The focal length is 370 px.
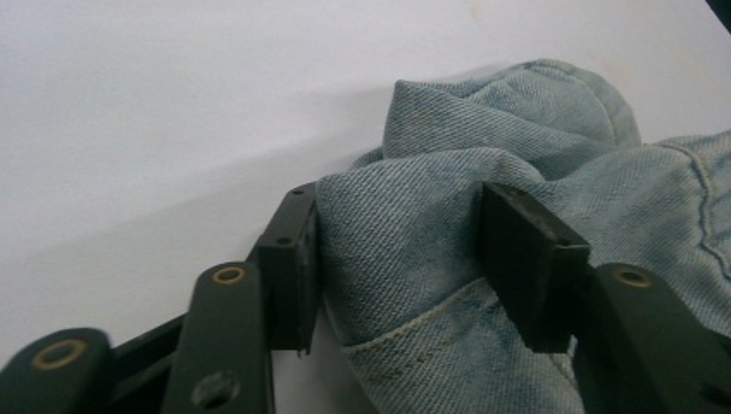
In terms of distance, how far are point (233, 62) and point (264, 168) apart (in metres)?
0.037

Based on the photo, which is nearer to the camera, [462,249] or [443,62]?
[462,249]

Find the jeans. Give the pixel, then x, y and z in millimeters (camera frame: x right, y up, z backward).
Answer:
(406, 240), at (9, -7, -81)

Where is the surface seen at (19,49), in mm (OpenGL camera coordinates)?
(-86, 39, -93)

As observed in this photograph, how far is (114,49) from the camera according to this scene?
10.3 cm

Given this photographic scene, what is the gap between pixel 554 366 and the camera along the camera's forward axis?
8.5 centimetres

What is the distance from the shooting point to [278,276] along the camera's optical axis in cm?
6.8

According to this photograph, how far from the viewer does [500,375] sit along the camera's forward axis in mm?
84

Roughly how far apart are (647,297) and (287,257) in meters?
0.061

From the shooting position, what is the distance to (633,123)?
151 millimetres

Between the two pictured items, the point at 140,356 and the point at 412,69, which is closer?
the point at 140,356

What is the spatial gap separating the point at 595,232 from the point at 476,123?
0.148 ft

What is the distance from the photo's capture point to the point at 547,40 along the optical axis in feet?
0.669

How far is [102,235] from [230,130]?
4.3cm

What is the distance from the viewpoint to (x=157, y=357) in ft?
0.203

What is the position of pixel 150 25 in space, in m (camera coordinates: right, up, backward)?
(-0.063, 0.054, -0.110)

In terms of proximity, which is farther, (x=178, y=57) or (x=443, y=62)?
(x=443, y=62)

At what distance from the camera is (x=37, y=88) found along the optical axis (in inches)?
3.61
